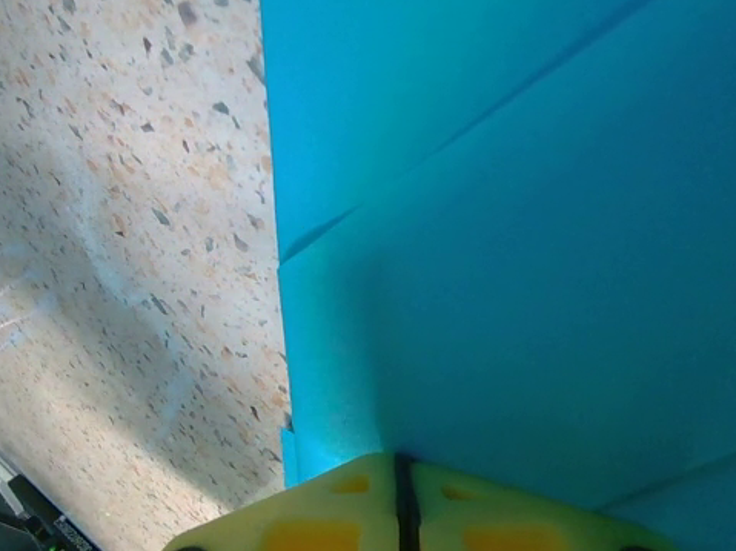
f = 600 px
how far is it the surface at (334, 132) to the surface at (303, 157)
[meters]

0.007

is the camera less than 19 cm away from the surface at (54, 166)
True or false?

true

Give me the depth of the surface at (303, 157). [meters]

0.071

